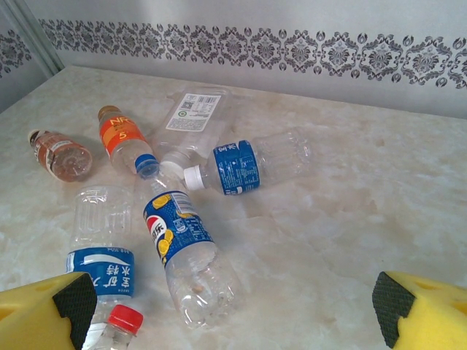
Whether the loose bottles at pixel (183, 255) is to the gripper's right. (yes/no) No.
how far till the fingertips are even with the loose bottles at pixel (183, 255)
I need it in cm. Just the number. 14.3
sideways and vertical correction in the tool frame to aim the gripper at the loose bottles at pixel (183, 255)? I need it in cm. 4.7 left, 11.1 down
